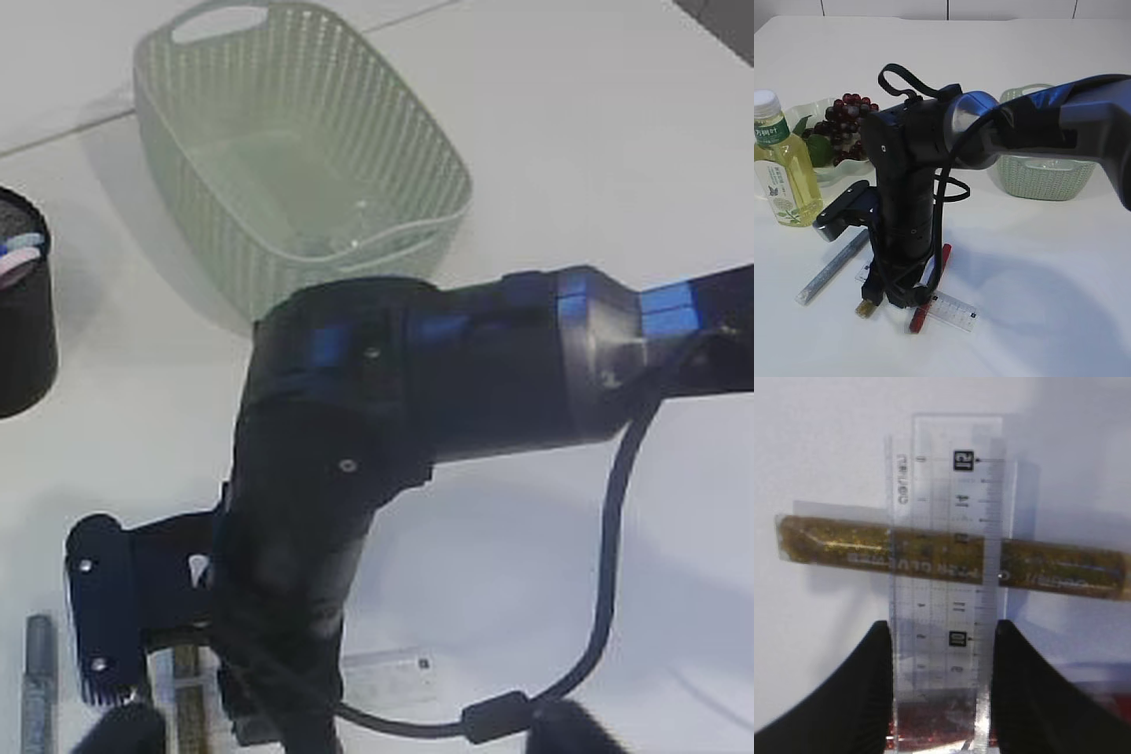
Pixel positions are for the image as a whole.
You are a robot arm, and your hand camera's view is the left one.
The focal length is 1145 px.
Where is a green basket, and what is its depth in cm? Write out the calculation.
Pixel: (300, 152)
Endpoints: (176, 221), (405, 84)
Span in pixels = √((405 - 176)² + (221 - 84)²) = 267 px
Actual span ≈ 17.0 cm
Distance from the camera = focal length · actual span / span in pixels = 1145 · 17.0 / 267 = 72.9 cm
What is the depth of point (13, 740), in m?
0.550
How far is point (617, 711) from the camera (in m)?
0.605
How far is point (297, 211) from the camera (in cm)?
76.8
